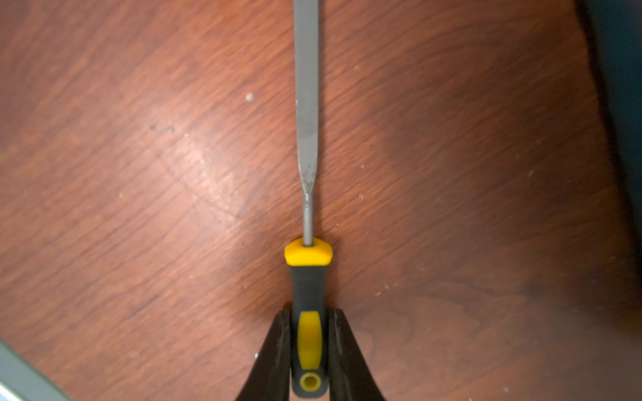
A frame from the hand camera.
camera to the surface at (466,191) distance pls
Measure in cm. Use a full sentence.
Relative to the camera, the surface at (466,191) sits at a depth of 8.5 centimetres.
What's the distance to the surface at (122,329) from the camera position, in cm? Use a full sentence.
The surface at (122,329) lies at roughly 9.4 centimetres from the camera.
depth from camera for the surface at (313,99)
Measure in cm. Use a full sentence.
From the lens, the surface at (313,99) is about 7.1 centimetres away.
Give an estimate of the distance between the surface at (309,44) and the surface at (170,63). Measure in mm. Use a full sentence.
A string stretched from the surface at (309,44) to the surface at (170,63) would measure 43 millimetres.
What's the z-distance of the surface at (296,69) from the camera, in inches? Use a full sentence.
Looking through the camera, the surface at (296,69) is about 2.7 inches away.
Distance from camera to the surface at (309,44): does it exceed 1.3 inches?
yep
